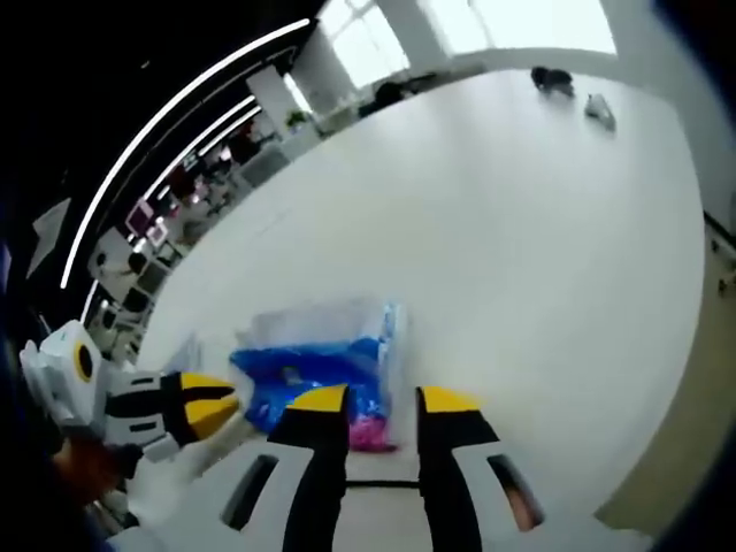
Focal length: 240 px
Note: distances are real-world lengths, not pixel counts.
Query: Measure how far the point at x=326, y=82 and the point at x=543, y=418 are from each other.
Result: About 220.9 in apart.
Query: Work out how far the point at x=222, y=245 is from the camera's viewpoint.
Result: Approximately 22.7 in.
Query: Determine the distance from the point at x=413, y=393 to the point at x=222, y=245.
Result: I get 25.8 in.
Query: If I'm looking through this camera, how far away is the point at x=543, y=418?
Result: The camera is 3.7 in from the point at x=543, y=418.
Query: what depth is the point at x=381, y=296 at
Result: Depth: 8.1 in.
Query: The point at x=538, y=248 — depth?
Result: It's about 6.5 in away.
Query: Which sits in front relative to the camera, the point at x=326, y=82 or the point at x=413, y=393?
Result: The point at x=413, y=393.
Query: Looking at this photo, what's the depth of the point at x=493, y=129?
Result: Roughly 13.4 in.
